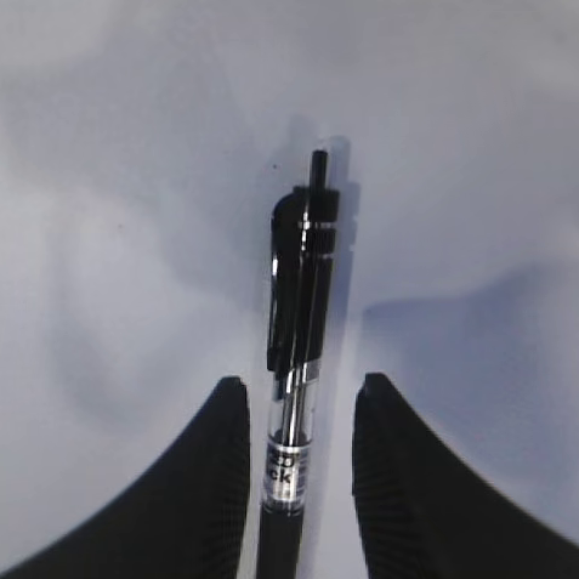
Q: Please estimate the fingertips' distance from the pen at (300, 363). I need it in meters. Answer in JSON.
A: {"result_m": 0.025}
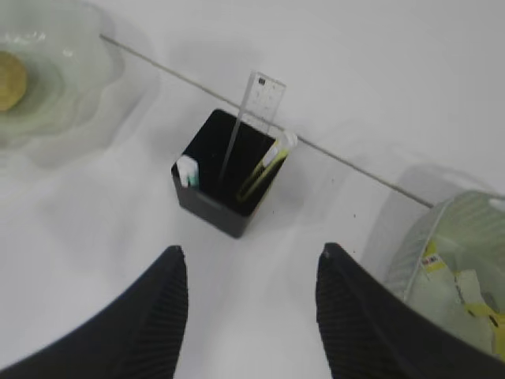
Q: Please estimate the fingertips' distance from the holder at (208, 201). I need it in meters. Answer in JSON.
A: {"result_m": 0.205}
